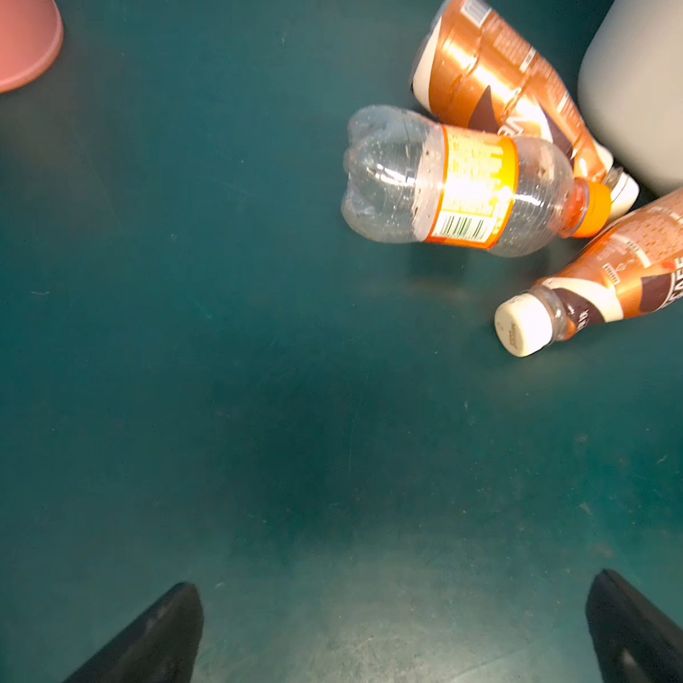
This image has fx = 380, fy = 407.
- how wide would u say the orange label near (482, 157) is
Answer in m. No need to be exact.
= 0.04
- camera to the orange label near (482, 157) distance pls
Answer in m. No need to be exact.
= 0.19
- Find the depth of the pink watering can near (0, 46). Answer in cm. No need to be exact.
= 20
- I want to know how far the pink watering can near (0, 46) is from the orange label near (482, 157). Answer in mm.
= 254
